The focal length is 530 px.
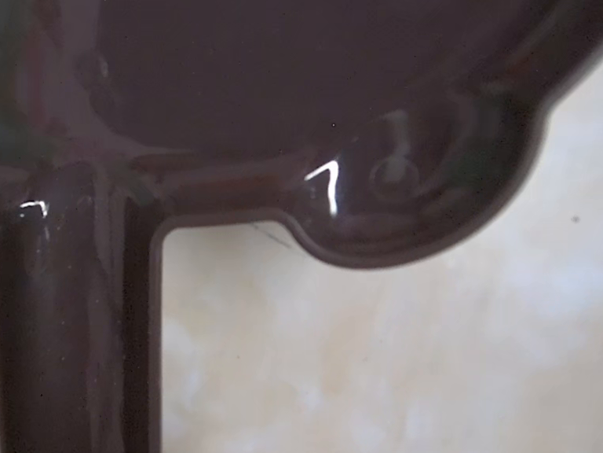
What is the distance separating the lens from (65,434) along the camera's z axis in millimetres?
91

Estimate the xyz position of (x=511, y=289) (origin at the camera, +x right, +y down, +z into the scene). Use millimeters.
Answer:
(38, 11, 119)

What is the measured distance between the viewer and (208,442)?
116 millimetres

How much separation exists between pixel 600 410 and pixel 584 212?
1.50 inches

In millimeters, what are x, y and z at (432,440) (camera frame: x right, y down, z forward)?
(25, 42, 123)

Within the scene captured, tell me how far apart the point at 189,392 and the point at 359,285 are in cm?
4.2

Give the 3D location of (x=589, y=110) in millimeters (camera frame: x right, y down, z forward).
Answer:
(49, -20, 115)

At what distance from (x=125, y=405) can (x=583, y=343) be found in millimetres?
90

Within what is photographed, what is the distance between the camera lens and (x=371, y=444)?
12.2 centimetres

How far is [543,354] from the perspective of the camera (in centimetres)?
12.3

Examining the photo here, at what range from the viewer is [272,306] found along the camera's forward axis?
0.371 feet

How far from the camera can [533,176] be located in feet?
0.380

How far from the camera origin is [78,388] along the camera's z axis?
91 mm

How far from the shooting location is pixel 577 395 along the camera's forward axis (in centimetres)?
12.6

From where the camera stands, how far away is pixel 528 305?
0.396 feet
